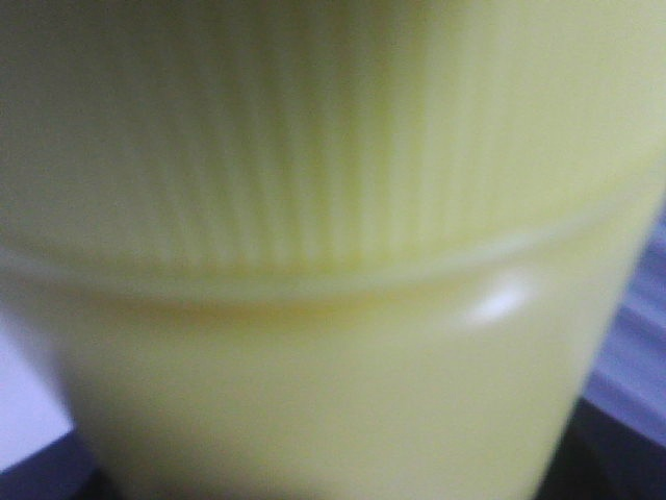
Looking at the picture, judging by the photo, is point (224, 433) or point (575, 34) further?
point (575, 34)

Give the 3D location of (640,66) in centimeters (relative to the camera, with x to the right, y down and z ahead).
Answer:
(9.6, -5.3, 16.0)

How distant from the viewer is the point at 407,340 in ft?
0.45

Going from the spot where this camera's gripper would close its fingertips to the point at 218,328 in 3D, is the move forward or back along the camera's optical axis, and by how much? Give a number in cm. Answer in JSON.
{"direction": "forward", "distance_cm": 1.8}

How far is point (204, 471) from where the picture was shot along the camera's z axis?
67 mm

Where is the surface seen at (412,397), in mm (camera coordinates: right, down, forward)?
(19, 37, 119)

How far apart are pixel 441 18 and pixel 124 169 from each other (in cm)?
8.3

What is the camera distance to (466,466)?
6.7 cm

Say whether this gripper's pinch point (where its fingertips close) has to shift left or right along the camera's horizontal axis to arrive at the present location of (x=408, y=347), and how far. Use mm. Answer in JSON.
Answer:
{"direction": "right", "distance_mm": 18}

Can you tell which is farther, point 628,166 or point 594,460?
point 628,166

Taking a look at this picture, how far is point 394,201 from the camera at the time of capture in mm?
141

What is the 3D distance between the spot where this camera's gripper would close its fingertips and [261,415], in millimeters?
20

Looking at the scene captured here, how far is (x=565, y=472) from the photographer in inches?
2.55

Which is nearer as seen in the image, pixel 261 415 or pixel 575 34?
pixel 261 415

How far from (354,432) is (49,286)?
0.12 m

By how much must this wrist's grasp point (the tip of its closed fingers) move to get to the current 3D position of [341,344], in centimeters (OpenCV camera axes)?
(0.0, -0.5, 1.2)

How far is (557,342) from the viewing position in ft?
0.78

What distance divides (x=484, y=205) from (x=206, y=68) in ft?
0.33

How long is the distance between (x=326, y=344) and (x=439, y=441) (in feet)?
0.17

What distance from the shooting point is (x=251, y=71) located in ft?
0.36

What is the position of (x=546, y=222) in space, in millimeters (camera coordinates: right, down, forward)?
(87, -6, 206)

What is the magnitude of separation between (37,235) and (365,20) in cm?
11.7

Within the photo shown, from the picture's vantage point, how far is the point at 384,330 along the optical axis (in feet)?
0.45

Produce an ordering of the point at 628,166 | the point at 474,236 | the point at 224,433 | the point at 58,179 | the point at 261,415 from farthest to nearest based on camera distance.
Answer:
the point at 628,166 > the point at 474,236 > the point at 58,179 > the point at 261,415 > the point at 224,433

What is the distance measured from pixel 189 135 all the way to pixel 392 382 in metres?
0.07

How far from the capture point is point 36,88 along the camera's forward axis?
0.11 metres

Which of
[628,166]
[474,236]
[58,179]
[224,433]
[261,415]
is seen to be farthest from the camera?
[628,166]
